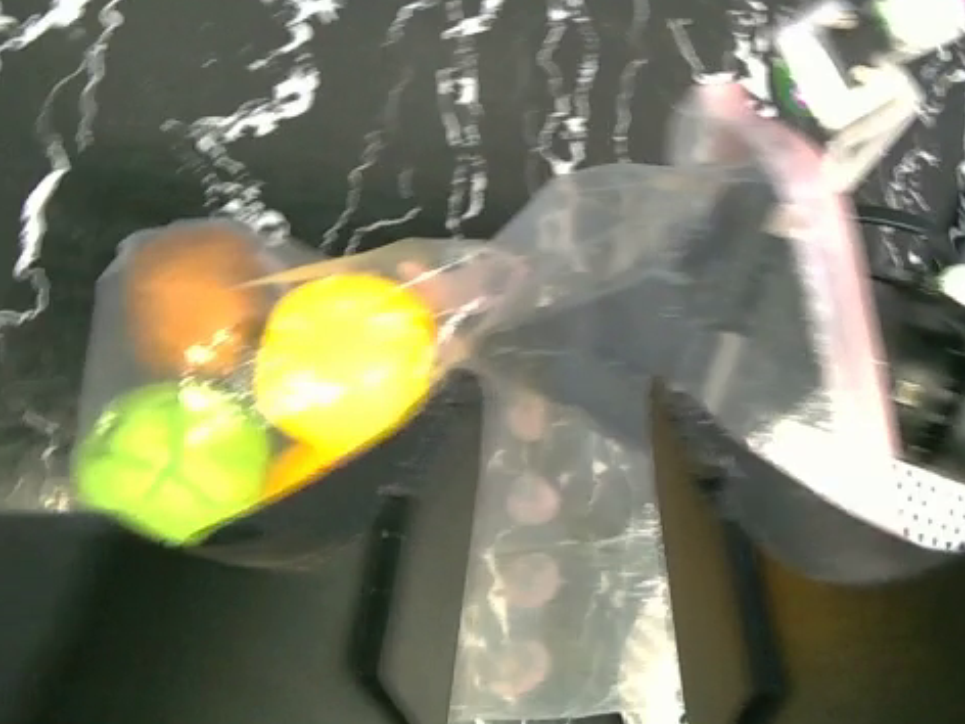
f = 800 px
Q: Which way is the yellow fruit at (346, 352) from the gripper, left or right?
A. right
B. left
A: B.
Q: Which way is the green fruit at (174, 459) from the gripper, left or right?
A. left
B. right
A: A.
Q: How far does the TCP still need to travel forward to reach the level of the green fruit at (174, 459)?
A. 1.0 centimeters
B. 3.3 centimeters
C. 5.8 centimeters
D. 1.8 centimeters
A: C.
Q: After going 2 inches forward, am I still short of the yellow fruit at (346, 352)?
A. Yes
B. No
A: A.
